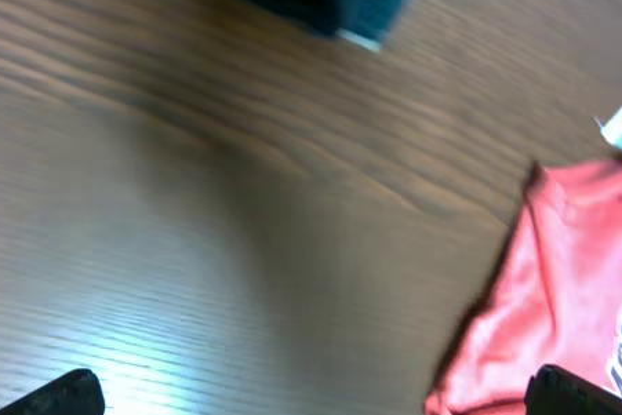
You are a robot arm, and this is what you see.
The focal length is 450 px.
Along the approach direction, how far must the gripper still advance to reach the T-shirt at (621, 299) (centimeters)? 21.8
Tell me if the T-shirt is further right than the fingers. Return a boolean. true
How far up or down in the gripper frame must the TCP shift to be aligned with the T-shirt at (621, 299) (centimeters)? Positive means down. 12.8
